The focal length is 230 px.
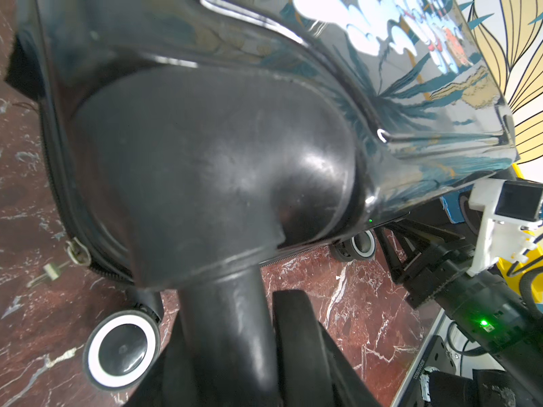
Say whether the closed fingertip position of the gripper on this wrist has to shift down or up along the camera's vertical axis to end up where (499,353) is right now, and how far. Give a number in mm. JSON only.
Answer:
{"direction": "down", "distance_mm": 79}

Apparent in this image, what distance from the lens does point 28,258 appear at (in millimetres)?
180

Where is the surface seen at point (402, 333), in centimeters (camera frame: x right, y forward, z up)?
(23.8, 44.7, -22.4)

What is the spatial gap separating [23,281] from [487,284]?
430 millimetres

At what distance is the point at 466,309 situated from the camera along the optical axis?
246 mm

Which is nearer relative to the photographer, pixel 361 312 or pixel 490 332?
pixel 490 332

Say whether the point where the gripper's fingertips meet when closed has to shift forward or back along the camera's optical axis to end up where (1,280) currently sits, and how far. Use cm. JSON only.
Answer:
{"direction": "forward", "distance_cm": 7.3}

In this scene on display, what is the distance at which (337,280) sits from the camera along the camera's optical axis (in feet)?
1.278

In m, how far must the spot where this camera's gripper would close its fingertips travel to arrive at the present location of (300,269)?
0.264

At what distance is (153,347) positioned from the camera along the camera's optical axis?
0.179 m

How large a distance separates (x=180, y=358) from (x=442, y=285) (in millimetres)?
273

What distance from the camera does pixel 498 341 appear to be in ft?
0.761

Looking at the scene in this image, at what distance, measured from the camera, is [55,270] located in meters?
0.188

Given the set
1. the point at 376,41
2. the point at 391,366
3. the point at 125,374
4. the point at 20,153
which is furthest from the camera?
the point at 391,366

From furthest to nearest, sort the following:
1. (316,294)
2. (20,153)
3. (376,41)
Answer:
(316,294)
(20,153)
(376,41)

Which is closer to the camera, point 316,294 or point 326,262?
point 316,294

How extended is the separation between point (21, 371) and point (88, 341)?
0.069 m

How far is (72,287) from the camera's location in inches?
7.59

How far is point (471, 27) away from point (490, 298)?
0.494 metres

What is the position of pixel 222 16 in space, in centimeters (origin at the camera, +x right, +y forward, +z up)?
(-1.4, 6.3, 5.0)

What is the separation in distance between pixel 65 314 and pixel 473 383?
0.552 m

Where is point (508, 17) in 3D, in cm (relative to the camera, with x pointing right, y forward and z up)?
(42.4, 45.4, 31.4)

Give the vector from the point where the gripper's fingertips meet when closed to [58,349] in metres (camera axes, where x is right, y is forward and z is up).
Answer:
(-0.173, 0.083, -0.067)

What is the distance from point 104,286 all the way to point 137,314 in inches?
2.37

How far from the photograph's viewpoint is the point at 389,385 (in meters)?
0.392

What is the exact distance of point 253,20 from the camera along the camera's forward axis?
0.225ft
